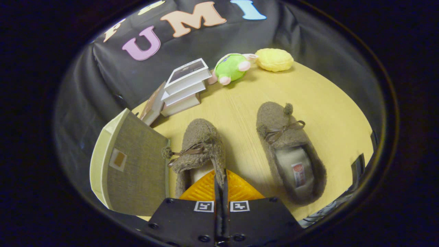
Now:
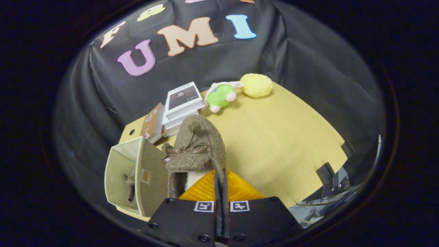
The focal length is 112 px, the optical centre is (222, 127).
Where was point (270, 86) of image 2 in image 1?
[290, 60]
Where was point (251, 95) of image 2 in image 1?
[269, 69]
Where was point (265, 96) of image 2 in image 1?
[286, 71]
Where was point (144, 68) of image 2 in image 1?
[149, 51]
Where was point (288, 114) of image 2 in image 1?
[314, 90]
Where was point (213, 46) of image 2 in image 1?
[222, 27]
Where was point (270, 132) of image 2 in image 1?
[296, 109]
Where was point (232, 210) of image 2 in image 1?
on the gripper
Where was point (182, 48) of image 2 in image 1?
[188, 29]
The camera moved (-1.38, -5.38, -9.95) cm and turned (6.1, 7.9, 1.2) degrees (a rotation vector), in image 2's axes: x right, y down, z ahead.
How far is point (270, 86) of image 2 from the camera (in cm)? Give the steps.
Same point in image 1: (290, 60)
Lens distortion: too large to triangulate
Depth by eye ≈ 47.3 cm
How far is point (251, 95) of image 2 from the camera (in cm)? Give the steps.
Same point in image 1: (269, 69)
Lens distortion: too large to triangulate
Depth by eye ≈ 52.2 cm
